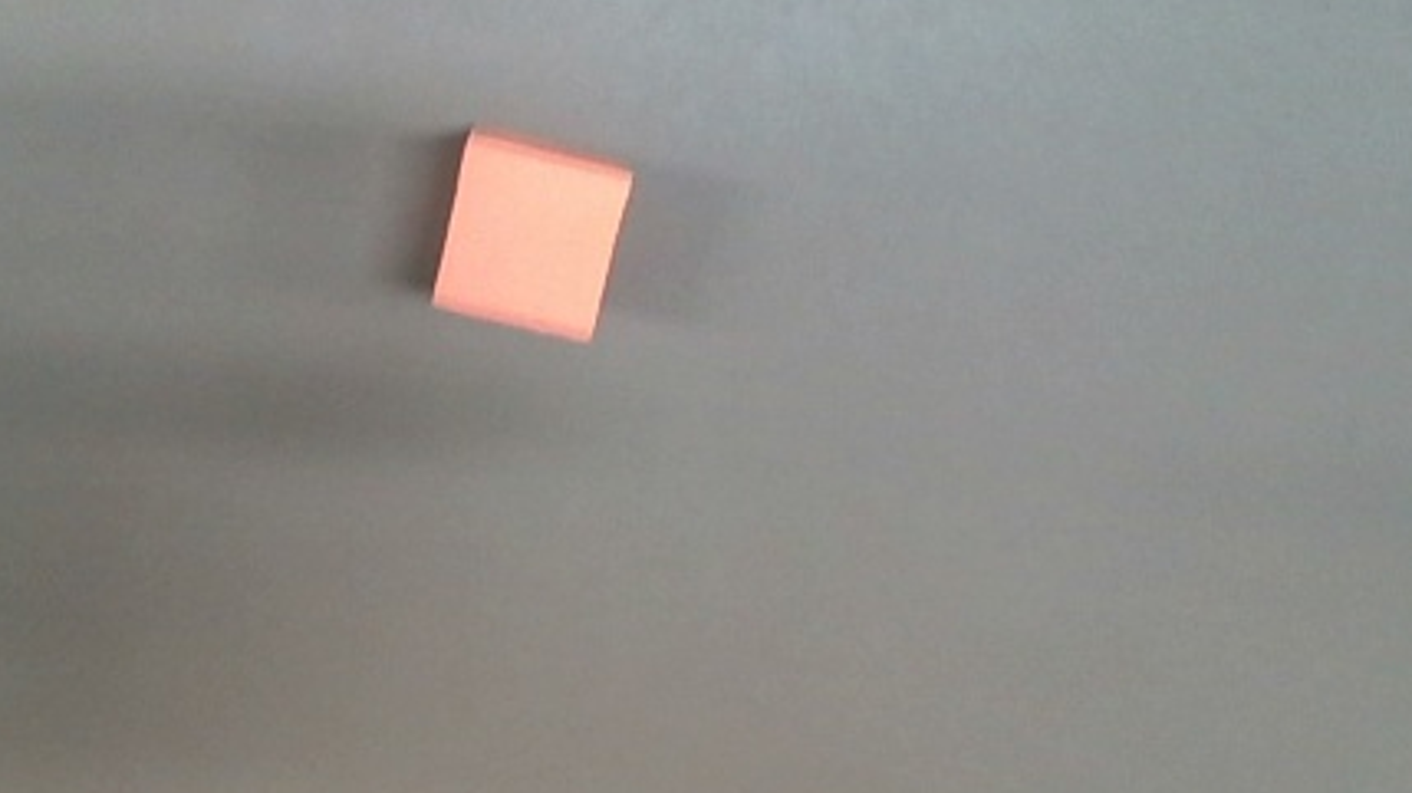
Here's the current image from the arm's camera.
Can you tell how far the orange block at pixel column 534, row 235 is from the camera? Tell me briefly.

Looks like 46.8 cm.

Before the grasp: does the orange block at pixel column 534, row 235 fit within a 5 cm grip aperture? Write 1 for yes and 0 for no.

0

